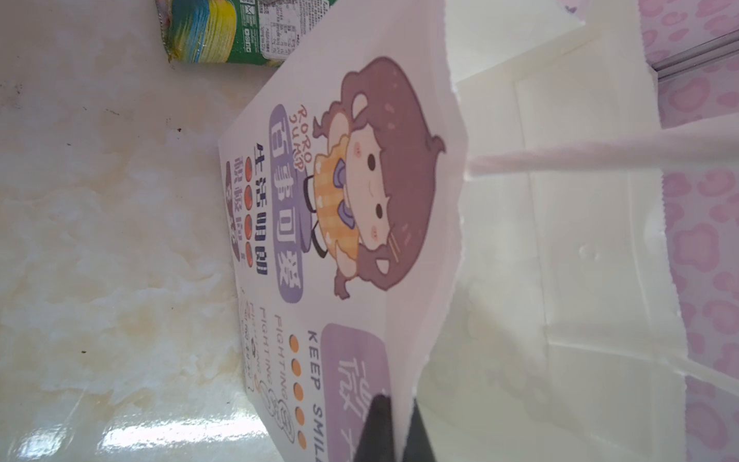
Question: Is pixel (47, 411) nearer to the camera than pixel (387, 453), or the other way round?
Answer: Pixel (387, 453)

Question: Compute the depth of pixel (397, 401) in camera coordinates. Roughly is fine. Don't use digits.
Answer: Eighty-six millimetres

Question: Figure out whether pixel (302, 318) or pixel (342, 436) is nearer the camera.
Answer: Pixel (342, 436)

